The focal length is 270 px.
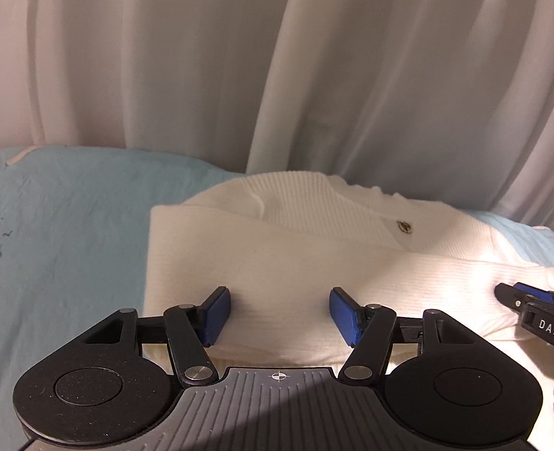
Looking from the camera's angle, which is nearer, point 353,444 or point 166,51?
point 353,444

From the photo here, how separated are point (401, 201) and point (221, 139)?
9.54 inches

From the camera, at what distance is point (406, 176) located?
1.309 ft

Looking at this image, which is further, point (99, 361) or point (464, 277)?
point (464, 277)

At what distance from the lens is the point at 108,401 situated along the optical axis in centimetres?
4.3

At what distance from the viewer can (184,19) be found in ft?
0.756

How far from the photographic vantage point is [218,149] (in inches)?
13.95

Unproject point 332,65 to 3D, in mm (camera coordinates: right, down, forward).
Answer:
(68, -196, 286)

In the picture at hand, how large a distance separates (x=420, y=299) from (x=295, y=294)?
0.305 feet

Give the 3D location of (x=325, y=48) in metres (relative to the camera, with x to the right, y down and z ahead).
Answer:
(0.056, -0.207, 0.266)

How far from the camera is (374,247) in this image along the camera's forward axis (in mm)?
209

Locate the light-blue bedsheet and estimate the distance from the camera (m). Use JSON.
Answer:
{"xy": [60, 221], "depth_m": 0.196}

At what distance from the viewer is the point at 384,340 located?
0.249ft

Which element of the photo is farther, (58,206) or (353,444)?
(58,206)

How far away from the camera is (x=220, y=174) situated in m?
0.290

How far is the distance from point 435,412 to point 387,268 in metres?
0.160

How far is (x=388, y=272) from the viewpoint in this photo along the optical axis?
191mm

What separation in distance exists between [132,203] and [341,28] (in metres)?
0.298
